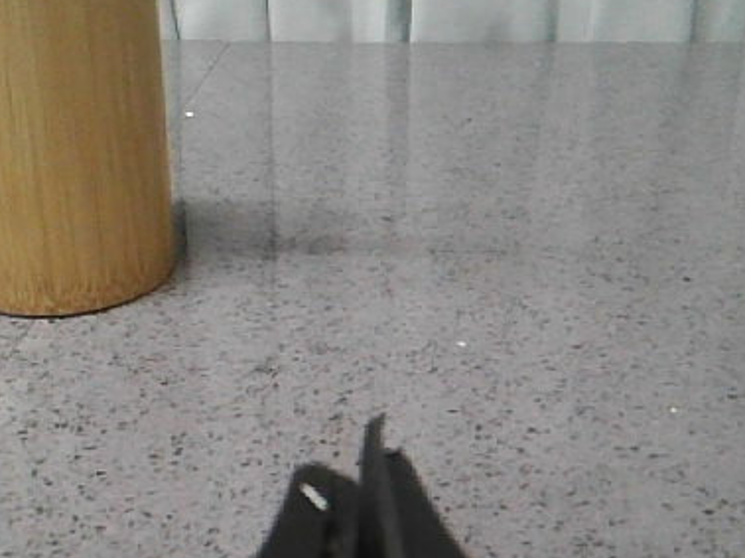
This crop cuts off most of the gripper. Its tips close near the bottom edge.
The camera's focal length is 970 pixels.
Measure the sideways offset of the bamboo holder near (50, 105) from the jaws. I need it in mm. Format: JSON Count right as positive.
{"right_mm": -96}
